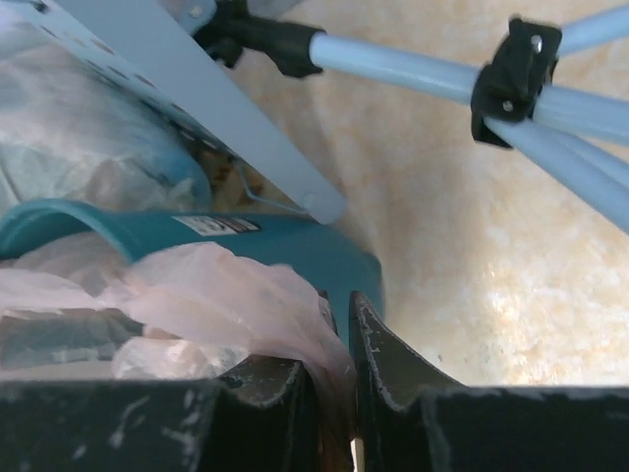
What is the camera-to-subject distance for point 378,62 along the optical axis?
23.3cm

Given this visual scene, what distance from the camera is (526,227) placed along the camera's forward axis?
35.7 centimetres

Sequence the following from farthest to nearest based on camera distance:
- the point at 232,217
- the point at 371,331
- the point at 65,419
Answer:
the point at 232,217 > the point at 371,331 > the point at 65,419

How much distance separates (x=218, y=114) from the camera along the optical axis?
0.277 meters

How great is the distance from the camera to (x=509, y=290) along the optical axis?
1.212 ft

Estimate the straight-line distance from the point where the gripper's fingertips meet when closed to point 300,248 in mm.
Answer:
187

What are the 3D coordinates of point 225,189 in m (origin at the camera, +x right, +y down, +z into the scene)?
(-0.105, -0.056, 0.520)

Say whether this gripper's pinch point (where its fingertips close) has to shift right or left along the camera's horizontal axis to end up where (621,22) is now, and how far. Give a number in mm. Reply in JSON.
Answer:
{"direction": "right", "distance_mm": 125}

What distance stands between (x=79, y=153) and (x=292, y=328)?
0.348m

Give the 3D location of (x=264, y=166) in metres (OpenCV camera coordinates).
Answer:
(-0.036, -0.052, 0.324)

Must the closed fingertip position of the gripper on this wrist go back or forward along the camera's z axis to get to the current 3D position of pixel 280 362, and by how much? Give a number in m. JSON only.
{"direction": "back", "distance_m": 0.064}

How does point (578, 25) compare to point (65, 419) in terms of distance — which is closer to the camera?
point (65, 419)

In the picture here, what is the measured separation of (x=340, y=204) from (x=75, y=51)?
291 mm

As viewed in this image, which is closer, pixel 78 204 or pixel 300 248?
pixel 78 204

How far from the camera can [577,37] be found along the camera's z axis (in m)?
0.179

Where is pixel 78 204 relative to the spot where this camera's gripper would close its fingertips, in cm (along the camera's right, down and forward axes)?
(-13.5, -3.9, 8.9)

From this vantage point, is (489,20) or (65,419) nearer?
(65,419)

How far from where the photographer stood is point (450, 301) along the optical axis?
1.317ft

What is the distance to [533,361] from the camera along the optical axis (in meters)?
0.363

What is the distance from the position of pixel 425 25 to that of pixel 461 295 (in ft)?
0.847

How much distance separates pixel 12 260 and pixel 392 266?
31.3 cm

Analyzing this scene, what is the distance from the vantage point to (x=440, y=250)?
402 mm

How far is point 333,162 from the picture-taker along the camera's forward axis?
1.511 feet

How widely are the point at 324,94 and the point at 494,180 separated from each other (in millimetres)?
202

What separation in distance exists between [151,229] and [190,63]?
9.8cm

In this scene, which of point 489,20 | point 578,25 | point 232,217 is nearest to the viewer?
point 578,25

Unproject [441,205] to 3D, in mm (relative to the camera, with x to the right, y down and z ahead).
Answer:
(122, -30, 398)
